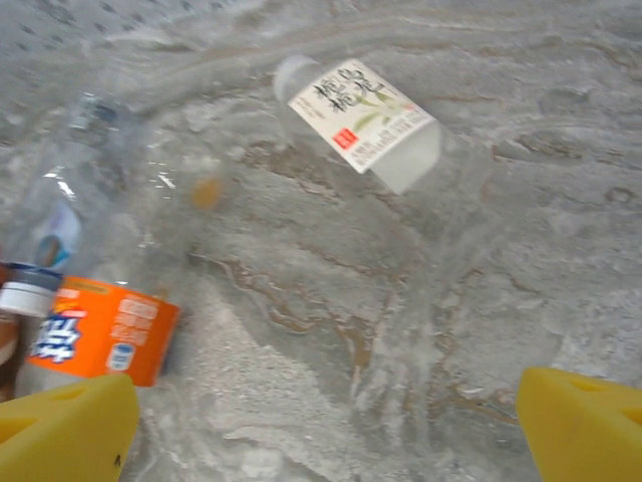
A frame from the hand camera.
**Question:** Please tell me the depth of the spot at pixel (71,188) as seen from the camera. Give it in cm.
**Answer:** about 33.4 cm

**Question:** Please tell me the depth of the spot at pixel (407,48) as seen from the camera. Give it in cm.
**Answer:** about 31.8 cm

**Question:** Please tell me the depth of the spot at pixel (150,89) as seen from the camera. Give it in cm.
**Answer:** about 38.3 cm

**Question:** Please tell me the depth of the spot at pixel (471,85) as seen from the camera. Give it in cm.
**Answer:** about 28.7 cm

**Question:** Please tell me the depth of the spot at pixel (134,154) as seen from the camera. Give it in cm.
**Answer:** about 35.1 cm

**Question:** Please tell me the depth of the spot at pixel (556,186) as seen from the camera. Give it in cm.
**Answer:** about 24.1 cm

